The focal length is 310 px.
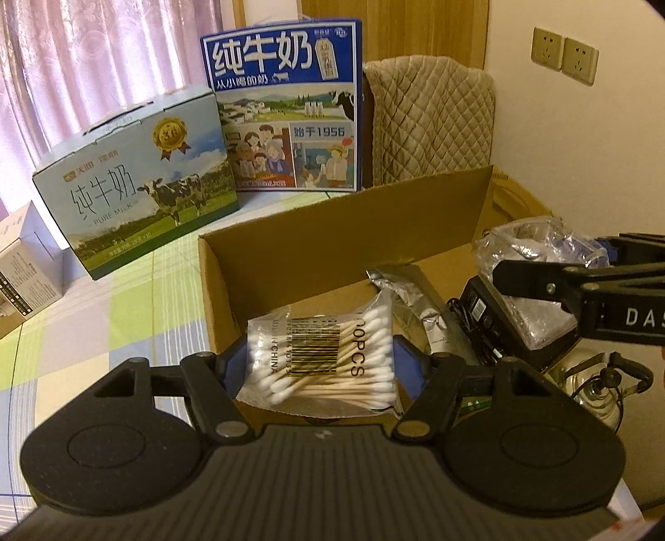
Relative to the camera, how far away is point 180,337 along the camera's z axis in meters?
0.324

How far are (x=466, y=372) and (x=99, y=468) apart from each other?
100mm

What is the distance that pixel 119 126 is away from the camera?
0.966 feet

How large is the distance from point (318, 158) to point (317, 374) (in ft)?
1.289

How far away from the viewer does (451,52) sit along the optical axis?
1.777 feet

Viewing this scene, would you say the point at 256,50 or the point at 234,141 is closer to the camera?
the point at 256,50

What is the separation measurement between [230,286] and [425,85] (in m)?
0.538

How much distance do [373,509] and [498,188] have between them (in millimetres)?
361

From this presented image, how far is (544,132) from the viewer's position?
0.546m

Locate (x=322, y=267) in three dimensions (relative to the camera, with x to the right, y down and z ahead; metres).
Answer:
(-0.003, 0.002, 0.327)

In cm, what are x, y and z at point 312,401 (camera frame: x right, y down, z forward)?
(-0.6, 5.7, 12.3)

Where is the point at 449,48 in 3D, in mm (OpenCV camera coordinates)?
(281, -493, 533)

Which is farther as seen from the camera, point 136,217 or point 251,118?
point 251,118

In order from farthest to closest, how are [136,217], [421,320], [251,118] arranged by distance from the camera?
[251,118], [136,217], [421,320]

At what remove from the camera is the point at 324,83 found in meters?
0.368

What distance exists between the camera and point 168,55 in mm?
881

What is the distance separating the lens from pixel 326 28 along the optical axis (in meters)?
0.311

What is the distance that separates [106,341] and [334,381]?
1.129 ft

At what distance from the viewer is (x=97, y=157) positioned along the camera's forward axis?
29.2cm

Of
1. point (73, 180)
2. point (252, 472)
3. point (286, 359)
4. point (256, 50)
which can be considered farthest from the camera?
point (256, 50)

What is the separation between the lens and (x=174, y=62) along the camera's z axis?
2.992ft

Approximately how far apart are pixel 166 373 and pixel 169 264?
0.363 m

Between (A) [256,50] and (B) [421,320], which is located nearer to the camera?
(B) [421,320]
